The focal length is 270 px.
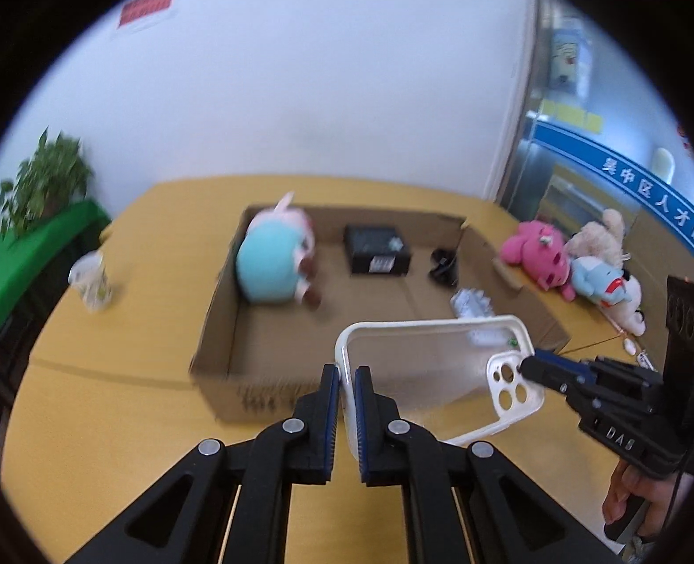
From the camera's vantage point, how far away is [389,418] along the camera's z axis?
0.086m

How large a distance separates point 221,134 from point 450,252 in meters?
0.785

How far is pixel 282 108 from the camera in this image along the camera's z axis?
0.727 metres

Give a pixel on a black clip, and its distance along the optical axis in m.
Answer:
(444, 261), 0.489 m

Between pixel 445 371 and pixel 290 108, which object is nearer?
pixel 445 371

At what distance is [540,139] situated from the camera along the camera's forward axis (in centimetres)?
76.9

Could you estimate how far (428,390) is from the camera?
15.9 centimetres

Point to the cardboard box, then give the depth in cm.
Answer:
[221,347], 25.9 cm

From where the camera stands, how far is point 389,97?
29.39 inches

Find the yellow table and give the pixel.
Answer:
(102, 413)

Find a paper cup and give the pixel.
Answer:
[91, 282]

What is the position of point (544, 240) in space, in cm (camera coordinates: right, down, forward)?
(43.1, -9.9, 47.8)

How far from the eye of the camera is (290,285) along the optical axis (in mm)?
329

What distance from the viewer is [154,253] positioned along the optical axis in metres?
0.433

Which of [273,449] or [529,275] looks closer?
[273,449]

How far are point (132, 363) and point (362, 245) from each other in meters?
0.382

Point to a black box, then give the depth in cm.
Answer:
[376, 255], 42.2 cm

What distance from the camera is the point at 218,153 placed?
774 millimetres

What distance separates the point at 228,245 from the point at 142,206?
1.385 feet

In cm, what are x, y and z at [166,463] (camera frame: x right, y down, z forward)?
(-17.8, 17.2, 17.7)

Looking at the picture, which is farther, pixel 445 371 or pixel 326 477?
pixel 445 371

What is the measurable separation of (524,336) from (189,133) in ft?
3.301
